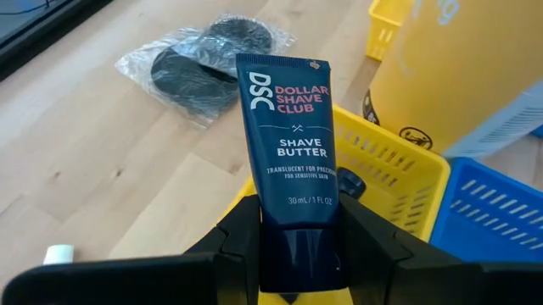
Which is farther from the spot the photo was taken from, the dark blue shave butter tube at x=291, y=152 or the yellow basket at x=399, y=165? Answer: The yellow basket
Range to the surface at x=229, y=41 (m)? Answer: 0.285 m
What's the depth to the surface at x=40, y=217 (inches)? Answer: 8.6 in
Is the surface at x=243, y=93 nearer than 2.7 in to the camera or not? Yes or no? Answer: No
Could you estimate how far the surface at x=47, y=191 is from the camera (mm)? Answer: 227 mm
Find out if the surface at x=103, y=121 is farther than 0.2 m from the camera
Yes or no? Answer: Yes
